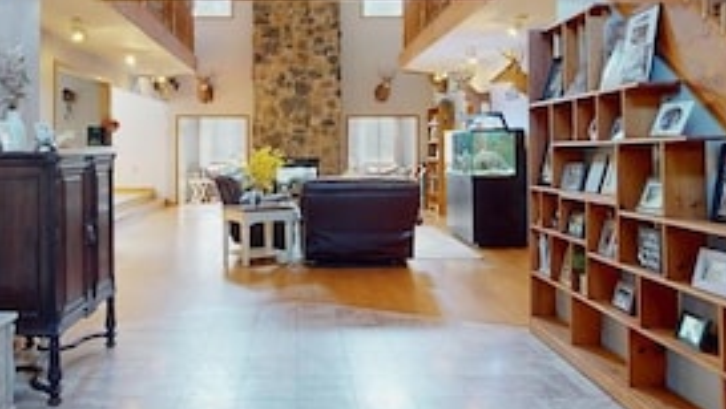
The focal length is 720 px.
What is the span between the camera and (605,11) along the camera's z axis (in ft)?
12.0

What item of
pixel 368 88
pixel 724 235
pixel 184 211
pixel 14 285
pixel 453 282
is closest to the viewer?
pixel 724 235

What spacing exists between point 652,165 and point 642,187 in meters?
0.10

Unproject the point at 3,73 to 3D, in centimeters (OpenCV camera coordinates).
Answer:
(-179, -65, 335)

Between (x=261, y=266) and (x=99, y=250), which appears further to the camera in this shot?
(x=261, y=266)

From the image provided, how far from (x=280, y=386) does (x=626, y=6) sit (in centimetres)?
251

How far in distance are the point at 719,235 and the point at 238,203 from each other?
5.44m

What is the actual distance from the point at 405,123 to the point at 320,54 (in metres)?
2.20

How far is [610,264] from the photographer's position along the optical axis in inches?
139

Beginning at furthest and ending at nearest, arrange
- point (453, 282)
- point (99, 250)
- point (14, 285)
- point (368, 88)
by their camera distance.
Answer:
1. point (368, 88)
2. point (453, 282)
3. point (99, 250)
4. point (14, 285)

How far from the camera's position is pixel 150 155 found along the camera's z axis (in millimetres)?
14000

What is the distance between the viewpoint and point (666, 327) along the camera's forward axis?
10.4 ft

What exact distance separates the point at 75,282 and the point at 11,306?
0.33 meters

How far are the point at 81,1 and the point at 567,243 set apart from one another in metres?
4.36

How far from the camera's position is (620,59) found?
3423 mm

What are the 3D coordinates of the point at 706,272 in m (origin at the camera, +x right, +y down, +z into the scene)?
(1.23, 0.23, 2.77)

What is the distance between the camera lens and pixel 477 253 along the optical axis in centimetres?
764

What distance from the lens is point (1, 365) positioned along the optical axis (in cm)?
268

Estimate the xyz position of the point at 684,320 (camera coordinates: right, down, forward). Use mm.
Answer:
(1238, 439, 2992)

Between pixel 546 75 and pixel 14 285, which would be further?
pixel 546 75

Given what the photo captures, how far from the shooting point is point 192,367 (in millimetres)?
3633

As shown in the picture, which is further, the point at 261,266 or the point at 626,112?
the point at 261,266

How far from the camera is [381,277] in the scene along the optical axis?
6.23 m
